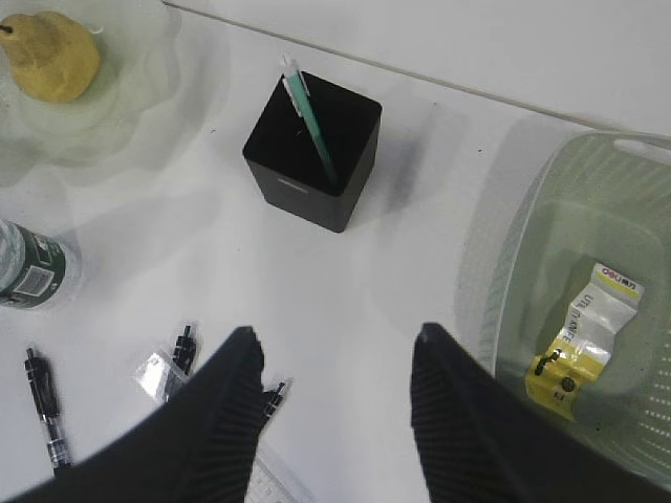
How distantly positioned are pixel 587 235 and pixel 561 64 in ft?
0.51

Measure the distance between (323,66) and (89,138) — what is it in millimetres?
220

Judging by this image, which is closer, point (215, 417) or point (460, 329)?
point (215, 417)

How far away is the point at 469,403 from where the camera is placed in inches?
3.26

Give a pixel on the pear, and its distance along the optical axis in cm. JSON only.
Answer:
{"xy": [47, 55], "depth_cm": 41.5}

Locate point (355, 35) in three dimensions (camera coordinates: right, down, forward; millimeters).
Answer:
(17, -183, 480)

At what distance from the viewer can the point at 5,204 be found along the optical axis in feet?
1.49

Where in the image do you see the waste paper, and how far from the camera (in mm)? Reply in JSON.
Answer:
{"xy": [582, 341], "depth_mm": 377}

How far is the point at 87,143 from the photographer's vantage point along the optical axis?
46.2 centimetres

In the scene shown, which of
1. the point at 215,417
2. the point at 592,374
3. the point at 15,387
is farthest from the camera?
the point at 15,387

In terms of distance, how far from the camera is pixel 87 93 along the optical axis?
0.47 meters

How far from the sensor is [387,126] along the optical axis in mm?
456

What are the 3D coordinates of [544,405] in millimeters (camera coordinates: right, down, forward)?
(153, 128, 383)

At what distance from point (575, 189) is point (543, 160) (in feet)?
0.12

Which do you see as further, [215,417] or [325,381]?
[325,381]

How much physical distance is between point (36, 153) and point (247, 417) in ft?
1.45

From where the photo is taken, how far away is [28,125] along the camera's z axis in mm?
469

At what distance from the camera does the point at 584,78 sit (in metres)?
0.46

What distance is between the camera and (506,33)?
1.544 feet
